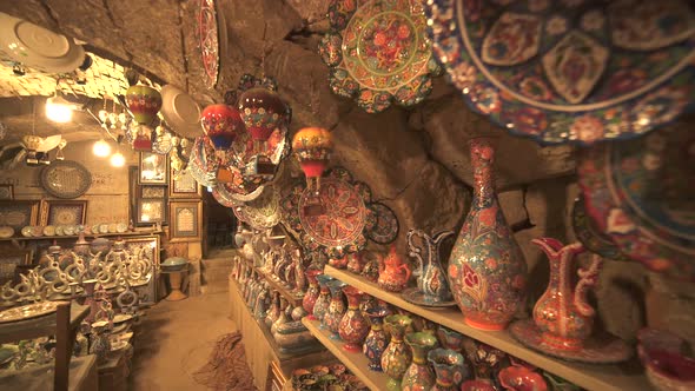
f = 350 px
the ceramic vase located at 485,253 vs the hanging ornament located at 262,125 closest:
ceramic vase
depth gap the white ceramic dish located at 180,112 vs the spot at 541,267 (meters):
0.947
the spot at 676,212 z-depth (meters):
0.402
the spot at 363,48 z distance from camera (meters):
0.770
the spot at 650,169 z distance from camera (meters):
0.413
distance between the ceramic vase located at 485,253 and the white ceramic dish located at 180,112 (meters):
1.587
